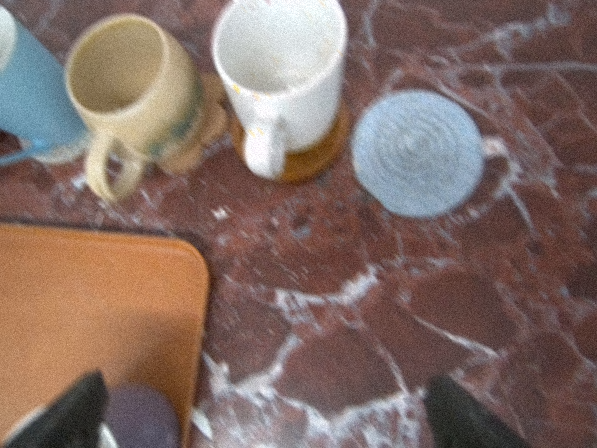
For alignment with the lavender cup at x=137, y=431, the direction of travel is left.
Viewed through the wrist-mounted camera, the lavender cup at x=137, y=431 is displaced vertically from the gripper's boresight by 11.9cm down.
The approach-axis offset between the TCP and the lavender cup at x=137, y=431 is 5.8cm.
